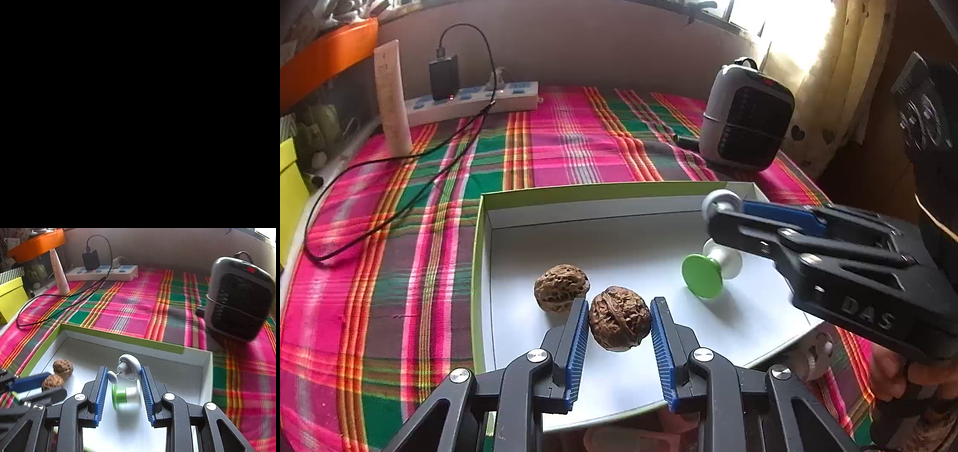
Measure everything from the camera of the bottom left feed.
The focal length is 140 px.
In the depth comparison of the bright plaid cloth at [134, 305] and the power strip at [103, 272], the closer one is the bright plaid cloth.
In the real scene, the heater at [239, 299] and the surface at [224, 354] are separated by 9 cm, point to point.
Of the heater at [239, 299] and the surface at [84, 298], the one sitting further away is the surface at [84, 298].
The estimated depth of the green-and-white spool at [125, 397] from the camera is 14 cm.
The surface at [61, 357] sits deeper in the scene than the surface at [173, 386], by 4 cm.
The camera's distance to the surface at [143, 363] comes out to 20 cm.
